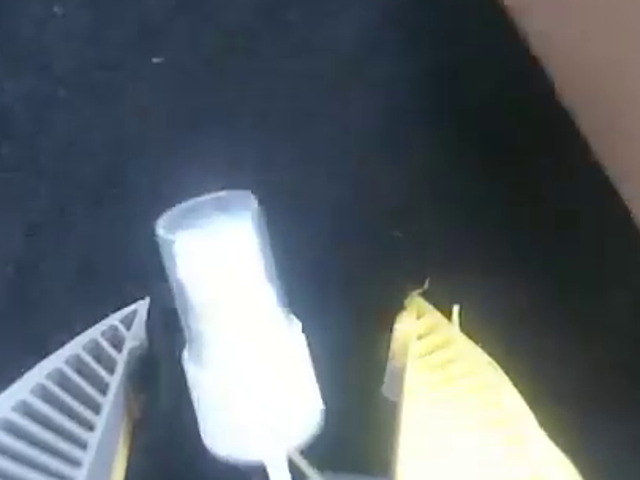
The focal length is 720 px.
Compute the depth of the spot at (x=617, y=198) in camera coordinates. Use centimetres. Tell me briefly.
From where the picture was taken, the spot at (x=617, y=198) is about 15.6 cm away.

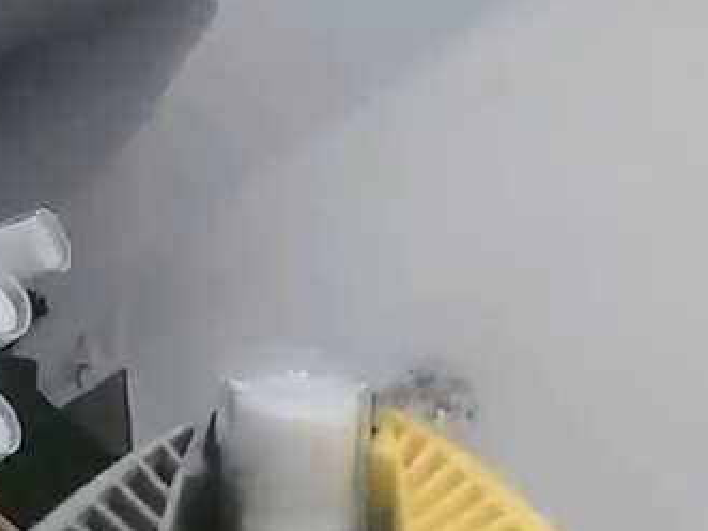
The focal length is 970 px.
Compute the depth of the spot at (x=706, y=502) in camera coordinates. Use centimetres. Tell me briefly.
From where the picture was taken, the spot at (x=706, y=502) is about 89.3 cm away.

